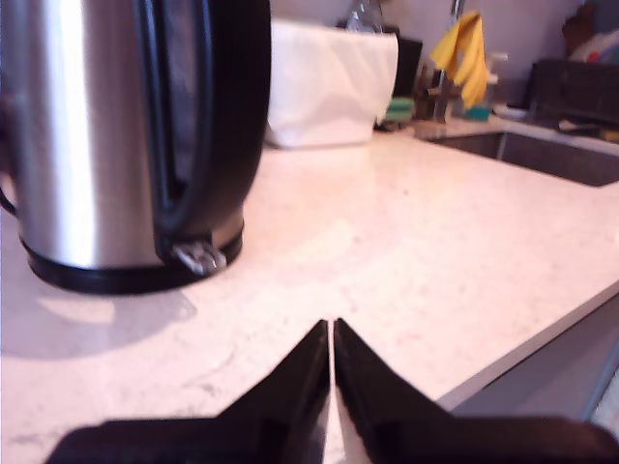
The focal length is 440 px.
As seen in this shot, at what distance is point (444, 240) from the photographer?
0.43 meters

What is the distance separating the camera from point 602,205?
0.59 meters

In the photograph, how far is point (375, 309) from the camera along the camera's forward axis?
0.30 meters

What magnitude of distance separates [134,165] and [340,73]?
50.6 centimetres

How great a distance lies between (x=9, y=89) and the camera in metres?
0.24

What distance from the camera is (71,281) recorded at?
28.4cm

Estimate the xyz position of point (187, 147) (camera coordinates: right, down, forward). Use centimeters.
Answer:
(-6.6, -4.6, 21.7)

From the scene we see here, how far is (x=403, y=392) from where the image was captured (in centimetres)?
8.7

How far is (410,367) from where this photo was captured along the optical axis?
0.810ft

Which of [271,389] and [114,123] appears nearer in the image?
[271,389]

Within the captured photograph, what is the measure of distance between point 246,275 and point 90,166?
13.1 cm

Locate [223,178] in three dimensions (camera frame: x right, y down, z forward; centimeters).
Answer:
(-4.8, -3.1, 21.6)

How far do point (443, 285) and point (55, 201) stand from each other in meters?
0.27

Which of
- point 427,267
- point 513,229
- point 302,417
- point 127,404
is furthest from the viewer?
point 513,229

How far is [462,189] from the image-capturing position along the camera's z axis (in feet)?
1.98

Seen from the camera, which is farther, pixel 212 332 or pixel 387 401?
pixel 212 332

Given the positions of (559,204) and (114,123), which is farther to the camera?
(559,204)

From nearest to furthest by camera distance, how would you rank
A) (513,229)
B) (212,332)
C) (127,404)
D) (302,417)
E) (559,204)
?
(302,417) < (127,404) < (212,332) < (513,229) < (559,204)

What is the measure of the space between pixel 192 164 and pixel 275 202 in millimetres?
290

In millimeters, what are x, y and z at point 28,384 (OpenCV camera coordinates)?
(-142, 70, 213)

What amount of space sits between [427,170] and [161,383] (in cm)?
56.8

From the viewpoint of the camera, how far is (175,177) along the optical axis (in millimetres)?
237
